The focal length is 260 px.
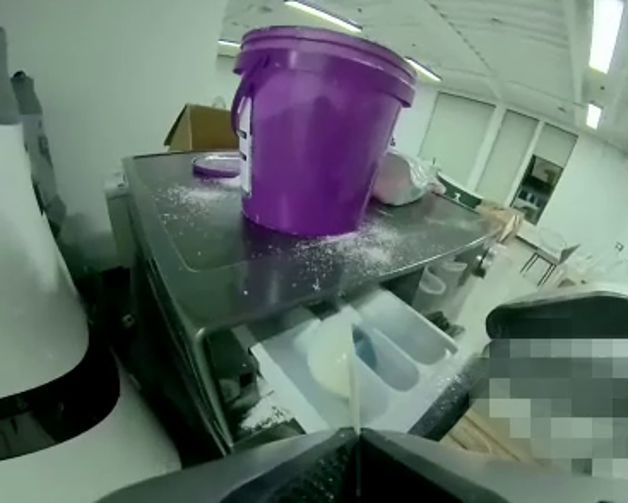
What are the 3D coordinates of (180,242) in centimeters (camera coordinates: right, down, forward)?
(-10.9, -1.0, 20.8)

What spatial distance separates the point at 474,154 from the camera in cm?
477.4

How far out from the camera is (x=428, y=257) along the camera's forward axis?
0.825 feet

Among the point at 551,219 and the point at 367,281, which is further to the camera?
the point at 551,219

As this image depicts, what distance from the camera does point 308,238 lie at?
24.4 cm

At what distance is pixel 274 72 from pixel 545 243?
15.531ft

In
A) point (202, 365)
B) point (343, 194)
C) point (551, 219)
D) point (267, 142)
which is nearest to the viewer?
point (202, 365)

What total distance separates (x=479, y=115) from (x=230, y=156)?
6038mm

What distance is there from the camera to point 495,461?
0.170 feet

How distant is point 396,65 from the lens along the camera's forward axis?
180 mm

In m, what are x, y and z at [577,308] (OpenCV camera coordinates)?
(0.153, 0.027, 0.103)

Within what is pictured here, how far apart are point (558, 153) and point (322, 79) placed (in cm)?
584.8

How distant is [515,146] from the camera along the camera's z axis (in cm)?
418.5

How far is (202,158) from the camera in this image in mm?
455

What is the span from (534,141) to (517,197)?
1.171 meters

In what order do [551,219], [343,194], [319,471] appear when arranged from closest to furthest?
[319,471] → [343,194] → [551,219]

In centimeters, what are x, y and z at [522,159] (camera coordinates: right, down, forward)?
(396.3, -198.9, 410.5)

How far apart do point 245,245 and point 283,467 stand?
0.570 ft

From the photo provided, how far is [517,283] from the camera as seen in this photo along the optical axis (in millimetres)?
2829

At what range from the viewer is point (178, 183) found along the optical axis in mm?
342

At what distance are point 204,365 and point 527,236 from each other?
18.172 feet

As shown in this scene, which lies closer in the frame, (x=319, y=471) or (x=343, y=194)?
(x=319, y=471)

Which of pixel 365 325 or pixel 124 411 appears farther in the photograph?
pixel 124 411
